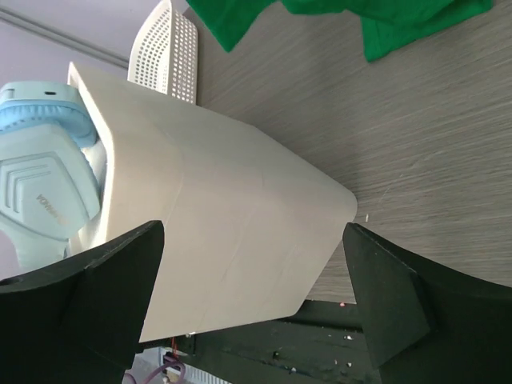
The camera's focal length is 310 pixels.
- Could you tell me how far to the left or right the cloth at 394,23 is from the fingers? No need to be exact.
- For the cloth at 394,23: 14cm right.
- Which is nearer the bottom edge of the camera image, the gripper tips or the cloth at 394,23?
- The gripper tips are closer to the bottom edge than the cloth at 394,23.
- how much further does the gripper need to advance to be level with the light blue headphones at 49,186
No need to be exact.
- 9cm in the pointing direction.
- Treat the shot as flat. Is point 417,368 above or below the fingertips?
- In the shot, point 417,368 is below the fingertips.
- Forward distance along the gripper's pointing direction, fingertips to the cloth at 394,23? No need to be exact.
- Still 26cm.
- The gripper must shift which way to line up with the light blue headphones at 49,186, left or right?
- left
